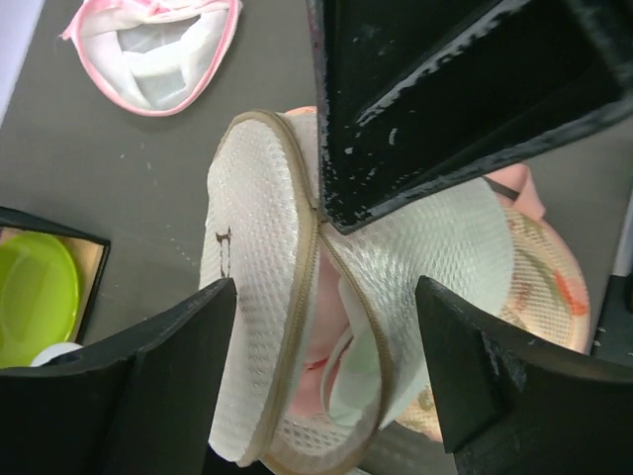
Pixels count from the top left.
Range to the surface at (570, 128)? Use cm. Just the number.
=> 6.2
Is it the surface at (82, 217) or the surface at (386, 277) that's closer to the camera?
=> surface at (386, 277)
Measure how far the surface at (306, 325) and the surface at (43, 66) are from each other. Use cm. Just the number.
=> 58.6
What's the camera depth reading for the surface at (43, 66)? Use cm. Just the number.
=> 50.4
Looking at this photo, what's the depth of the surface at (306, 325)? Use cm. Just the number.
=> 11.9
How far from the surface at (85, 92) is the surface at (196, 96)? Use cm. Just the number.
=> 18.5
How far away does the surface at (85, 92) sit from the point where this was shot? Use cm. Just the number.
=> 47.0
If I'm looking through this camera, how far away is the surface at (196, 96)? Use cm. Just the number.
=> 39.1
